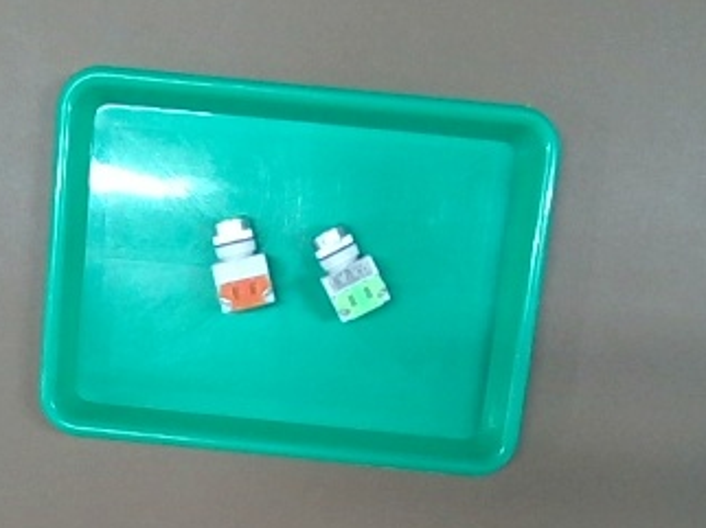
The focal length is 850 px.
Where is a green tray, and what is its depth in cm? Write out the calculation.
Position in the image: (439, 185)
Edge pixels: (52, 248), (538, 294)
Size in the image = √((538 - 52)² + (294 - 248)²) = 488 px
Physical size ≈ 33.5 cm
Distance = focal length · physical size / size in the image = 850 · 33.5 / 488 = 58.4 cm
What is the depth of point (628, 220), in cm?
59.3
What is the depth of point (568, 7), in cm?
57.2
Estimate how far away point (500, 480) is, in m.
0.624
